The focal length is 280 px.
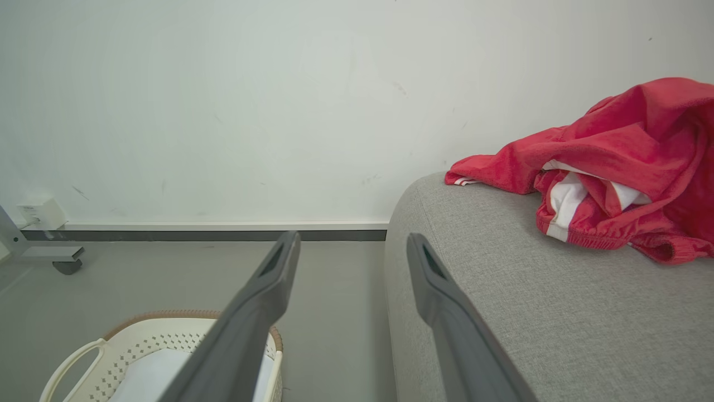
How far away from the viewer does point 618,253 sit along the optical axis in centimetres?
24.7

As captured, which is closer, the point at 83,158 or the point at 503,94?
the point at 503,94

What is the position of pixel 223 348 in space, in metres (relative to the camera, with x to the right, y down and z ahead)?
(-0.031, 0.030, 0.064)

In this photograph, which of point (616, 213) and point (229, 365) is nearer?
point (229, 365)

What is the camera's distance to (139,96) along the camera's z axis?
0.622 metres

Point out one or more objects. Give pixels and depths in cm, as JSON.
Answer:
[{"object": "clothing", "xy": [613, 146], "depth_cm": 23.0}, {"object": "seat", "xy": [558, 312], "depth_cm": 21.7}]

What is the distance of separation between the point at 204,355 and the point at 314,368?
54.0 centimetres

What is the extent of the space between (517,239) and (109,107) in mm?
891

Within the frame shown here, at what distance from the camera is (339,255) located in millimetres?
802

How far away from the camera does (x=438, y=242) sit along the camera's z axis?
0.335 metres

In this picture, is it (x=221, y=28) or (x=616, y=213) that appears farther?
(x=221, y=28)

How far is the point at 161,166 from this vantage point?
0.721 meters

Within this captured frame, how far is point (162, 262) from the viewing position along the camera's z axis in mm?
779

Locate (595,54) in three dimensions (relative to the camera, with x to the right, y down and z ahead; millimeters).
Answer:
(511, -358, 557)

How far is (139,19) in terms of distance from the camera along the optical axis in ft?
1.754

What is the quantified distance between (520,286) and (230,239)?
811 millimetres

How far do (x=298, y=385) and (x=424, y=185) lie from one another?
1.414ft

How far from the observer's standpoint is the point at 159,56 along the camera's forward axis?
574 millimetres
